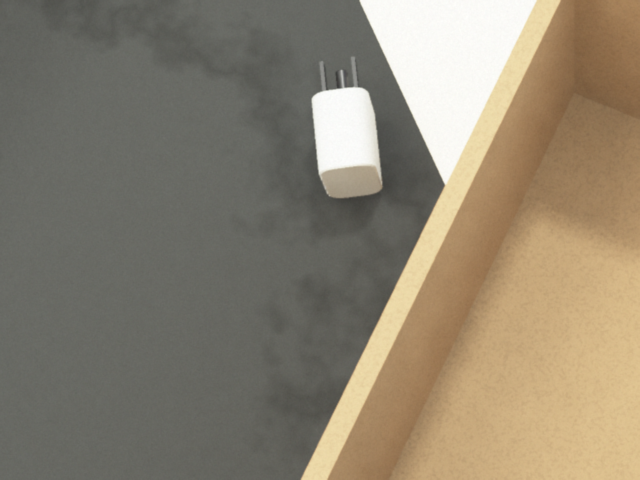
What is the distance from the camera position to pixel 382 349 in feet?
1.966

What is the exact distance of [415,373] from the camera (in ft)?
2.175

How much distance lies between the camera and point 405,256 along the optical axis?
732 mm

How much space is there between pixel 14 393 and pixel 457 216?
0.725 ft

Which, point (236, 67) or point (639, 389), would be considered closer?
point (639, 389)

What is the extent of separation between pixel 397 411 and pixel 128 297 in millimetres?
139

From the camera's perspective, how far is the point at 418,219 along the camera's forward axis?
73.6cm

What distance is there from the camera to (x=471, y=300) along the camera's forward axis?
2.339 ft

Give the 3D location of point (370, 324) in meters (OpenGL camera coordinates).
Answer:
(0.020, -0.033, -0.726)

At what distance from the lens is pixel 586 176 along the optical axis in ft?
2.391

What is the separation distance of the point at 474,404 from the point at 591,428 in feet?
0.149

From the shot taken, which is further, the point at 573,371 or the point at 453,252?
the point at 573,371

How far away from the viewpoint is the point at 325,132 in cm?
71.1

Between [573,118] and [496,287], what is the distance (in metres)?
0.076

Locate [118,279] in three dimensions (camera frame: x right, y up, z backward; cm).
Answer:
(-8.2, -1.6, -74.5)

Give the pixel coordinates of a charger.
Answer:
[346, 137]

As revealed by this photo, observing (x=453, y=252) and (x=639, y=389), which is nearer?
(x=453, y=252)

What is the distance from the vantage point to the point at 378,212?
73.9 cm
